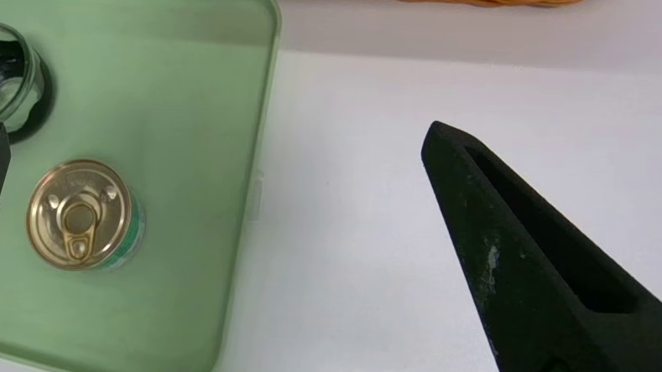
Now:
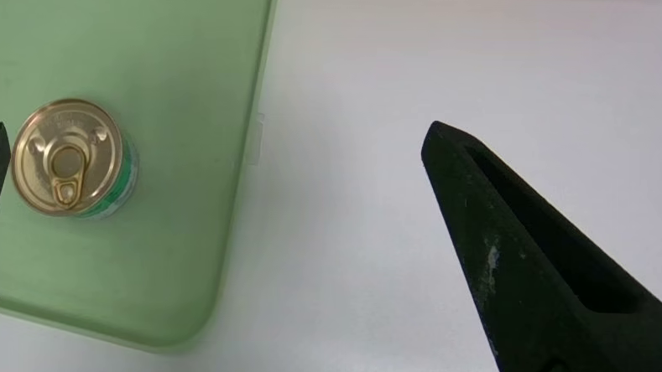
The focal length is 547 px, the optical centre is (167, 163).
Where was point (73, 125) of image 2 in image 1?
[85, 184]
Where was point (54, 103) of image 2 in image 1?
[67, 163]
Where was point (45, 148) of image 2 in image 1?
[59, 206]
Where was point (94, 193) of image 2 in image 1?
[105, 249]
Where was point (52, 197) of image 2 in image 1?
[65, 252]
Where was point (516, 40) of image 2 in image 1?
[495, 106]
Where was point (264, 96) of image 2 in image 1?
[264, 156]
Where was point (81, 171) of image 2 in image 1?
[93, 227]
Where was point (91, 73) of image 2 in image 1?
[101, 132]
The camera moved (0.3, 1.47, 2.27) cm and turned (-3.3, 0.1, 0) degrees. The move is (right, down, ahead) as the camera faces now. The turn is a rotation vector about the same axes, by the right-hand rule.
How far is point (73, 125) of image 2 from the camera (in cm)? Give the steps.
In image 1: (85, 184)
Lens distortion: small
Without the rotation = (85, 184) rotated by (3.3, -0.1, 0) degrees = (84, 152)
Disparity in y = 152 - 125 = 27 px
Pixels from centre = 152 - 163 = -11 px
Depth = (focal length * move down - pixels from centre * move ahead) / disparity = (547 * 1.47 - (-11) * 2.27) / 27 = (804.09 - (-24.97)) / 27 = 829.06 / 27 = 30.7 cm
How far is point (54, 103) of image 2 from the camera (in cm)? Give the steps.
In image 1: (67, 163)
Lens distortion: small
Without the rotation = (67, 163) rotated by (3.3, -0.1, 0) degrees = (66, 131)
Disparity in y = 131 - 103 = 28 px
Pixels from centre = 131 - 163 = -32 px
Depth = (focal length * move down - pixels from centre * move ahead) / disparity = (547 * 1.47 - (-32) * 2.27) / 28 = (804.09 - (-72.64)) / 28 = 876.73 / 28 = 31.3 cm
